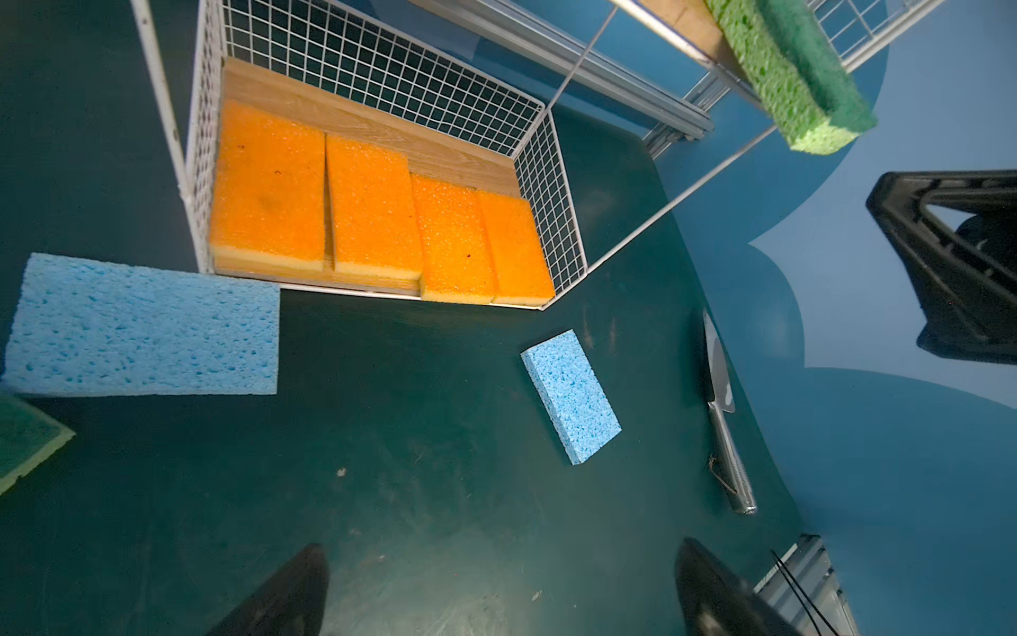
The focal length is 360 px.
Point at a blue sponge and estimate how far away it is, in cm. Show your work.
Location: (118, 329)
Endpoints: (137, 394), (151, 268)
Size in pixels = sqrt((151 - 137)**2 + (394 - 268)**2) = 127 px
Physical size ~ 7.2 cm
Distance from the camera = focal length * physical size / size in pixels = 360 * 7.2 / 127 = 20.4 cm
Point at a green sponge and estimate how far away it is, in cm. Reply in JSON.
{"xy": [806, 89], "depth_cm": 14.5}
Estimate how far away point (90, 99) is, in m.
0.241
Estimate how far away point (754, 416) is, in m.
0.586
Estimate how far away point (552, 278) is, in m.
0.385
